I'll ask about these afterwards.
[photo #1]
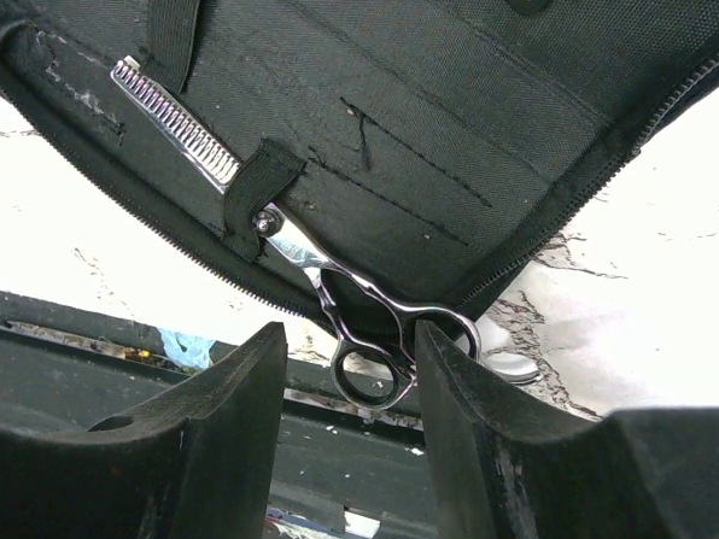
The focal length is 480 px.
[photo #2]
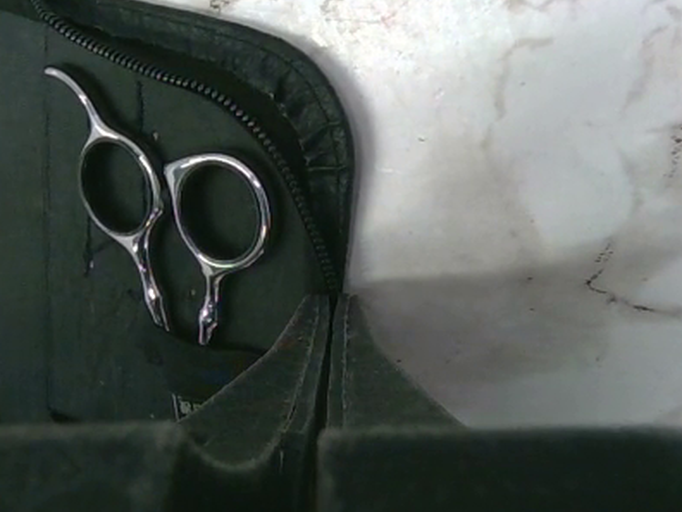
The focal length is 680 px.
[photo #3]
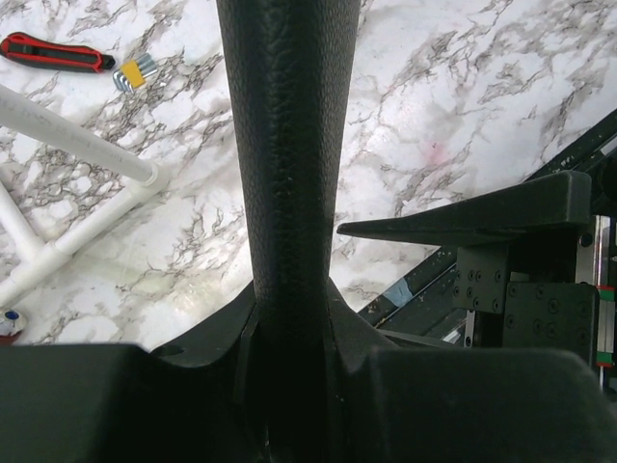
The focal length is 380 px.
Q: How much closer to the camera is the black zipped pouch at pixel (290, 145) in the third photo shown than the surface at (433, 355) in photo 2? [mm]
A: 86 mm
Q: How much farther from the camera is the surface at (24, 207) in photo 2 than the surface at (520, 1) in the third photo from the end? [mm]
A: 68 mm
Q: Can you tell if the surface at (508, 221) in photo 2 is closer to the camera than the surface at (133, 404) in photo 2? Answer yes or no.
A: yes
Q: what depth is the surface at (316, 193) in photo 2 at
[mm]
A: 146 mm
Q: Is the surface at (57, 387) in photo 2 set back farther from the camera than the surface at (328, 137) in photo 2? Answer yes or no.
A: yes
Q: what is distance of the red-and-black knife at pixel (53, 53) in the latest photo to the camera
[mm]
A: 498 mm
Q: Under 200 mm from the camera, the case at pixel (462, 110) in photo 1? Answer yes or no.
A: yes
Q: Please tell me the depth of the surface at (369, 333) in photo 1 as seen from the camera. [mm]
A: 164 mm
